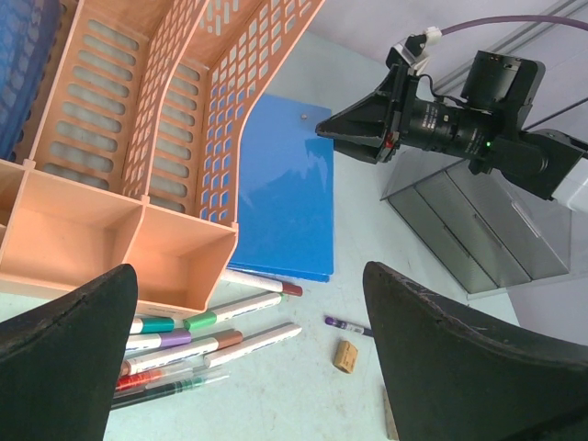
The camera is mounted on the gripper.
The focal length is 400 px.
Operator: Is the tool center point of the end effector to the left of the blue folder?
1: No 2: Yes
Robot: 2
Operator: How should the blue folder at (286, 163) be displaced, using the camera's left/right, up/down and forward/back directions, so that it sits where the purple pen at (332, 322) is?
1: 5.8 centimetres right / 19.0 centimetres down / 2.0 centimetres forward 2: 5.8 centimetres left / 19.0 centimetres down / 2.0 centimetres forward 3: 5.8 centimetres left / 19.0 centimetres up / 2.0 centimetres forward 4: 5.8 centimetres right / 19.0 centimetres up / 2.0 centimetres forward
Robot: 1
